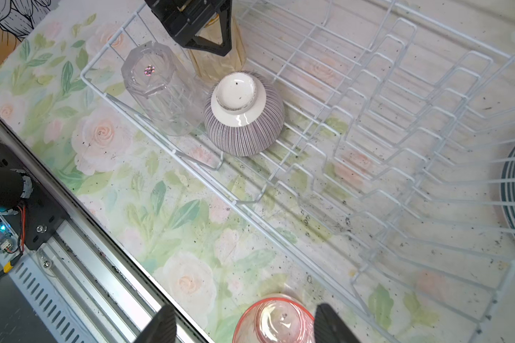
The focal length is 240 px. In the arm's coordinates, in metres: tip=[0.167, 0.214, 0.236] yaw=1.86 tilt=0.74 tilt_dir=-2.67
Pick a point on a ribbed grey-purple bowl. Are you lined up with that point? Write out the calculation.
Ribbed grey-purple bowl: at (243, 116)
Going straight down, the gripper lands at: (271, 269)
Offset right in the picture ≈ -0.023 m
Offset up in the picture ≈ 0.167 m
Picture right, in the arm's axes = (cos(yaw), sin(yaw)) = (cos(1.86), sin(1.86)) = (-0.285, 0.958)
Picture up, in the arm's axes = (-sin(yaw), cos(yaw)) = (-0.958, -0.285)
Move = offset right * picture right + offset up * picture up = -0.023 * (-0.285, 0.958) + 0.167 * (-0.958, -0.285) = (-0.153, -0.070) m
Target = tip + move = (0.167, 0.214) + (-0.153, -0.070) = (0.014, 0.144) m
Distance to move = sqrt((-0.153)^2 + (-0.070)^2) = 0.168 m
Lined up (within 0.02 m)? 0.168 >= 0.02, so no
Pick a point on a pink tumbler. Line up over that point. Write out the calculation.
Pink tumbler: at (276, 339)
Going straight down, the gripper lands at: (271, 269)
Offset right in the picture ≈ 0.004 m
Offset up in the picture ≈ -0.075 m
Picture right, in the arm's axes = (cos(yaw), sin(yaw)) = (cos(1.86), sin(1.86)) = (-0.285, 0.958)
Picture up, in the arm's axes = (-sin(yaw), cos(yaw)) = (-0.958, -0.285)
Move = offset right * picture right + offset up * picture up = 0.004 * (-0.285, 0.958) + (-0.075) * (-0.958, -0.285) = (0.071, 0.025) m
Target = tip + move = (0.167, 0.214) + (0.071, 0.025) = (0.238, 0.239) m
Distance to move = sqrt(0.071^2 + 0.025^2) = 0.075 m
Already lined up (within 0.02 m)? 0.075 >= 0.02, so no
